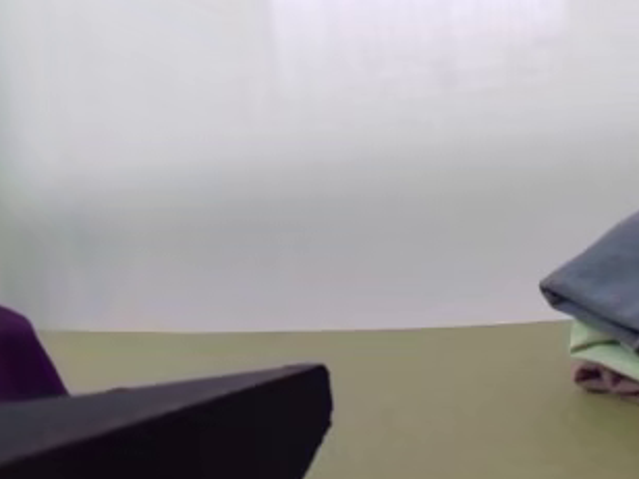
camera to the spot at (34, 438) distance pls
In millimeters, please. I'd say 63 millimeters.
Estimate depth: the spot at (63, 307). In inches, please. About 35.7 inches.
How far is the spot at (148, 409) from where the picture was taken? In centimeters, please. About 7.7 centimeters.
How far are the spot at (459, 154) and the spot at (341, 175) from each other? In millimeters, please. Straight line: 120 millimeters.
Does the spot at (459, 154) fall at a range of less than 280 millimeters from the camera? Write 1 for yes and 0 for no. 0
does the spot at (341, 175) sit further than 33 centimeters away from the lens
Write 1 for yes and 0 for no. 1
